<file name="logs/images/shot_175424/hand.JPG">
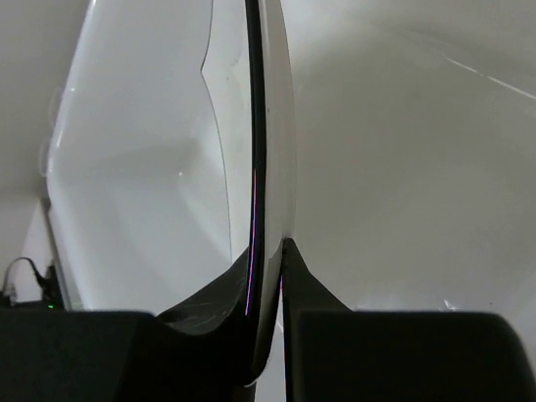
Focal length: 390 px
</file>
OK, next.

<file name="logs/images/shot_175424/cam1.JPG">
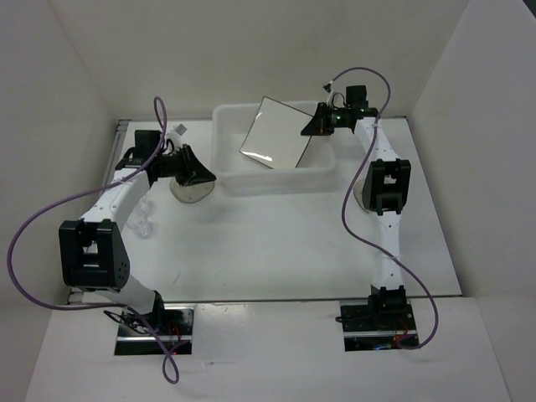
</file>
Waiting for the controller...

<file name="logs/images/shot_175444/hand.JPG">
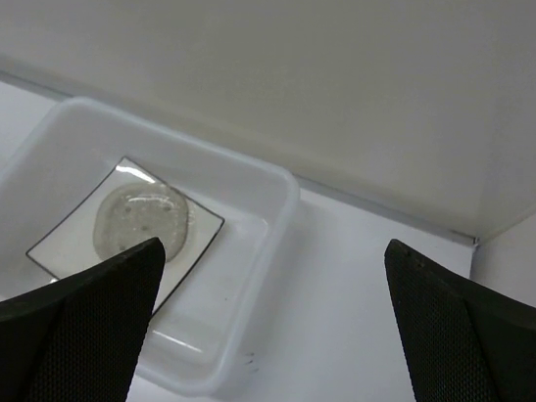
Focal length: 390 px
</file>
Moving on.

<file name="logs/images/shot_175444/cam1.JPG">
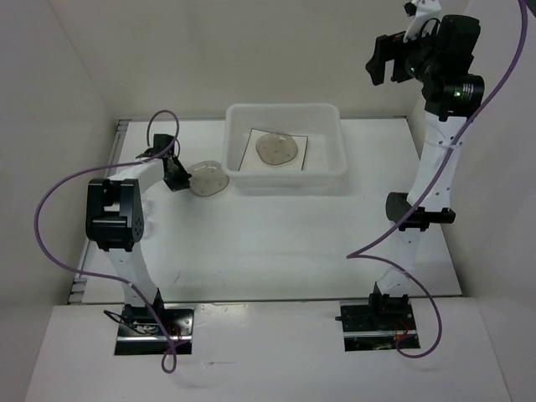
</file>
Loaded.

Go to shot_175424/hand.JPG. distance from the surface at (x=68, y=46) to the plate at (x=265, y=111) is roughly 0.77 m
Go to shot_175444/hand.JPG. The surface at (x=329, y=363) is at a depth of 0.56 m.
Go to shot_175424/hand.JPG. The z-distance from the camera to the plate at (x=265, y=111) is 0.10 m.
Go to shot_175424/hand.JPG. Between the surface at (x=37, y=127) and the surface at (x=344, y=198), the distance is 0.76 m.
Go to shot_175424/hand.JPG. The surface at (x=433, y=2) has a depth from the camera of 0.22 m.
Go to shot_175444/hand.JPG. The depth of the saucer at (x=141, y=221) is 0.62 m.
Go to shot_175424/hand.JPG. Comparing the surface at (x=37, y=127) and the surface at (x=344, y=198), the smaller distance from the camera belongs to the surface at (x=344, y=198).
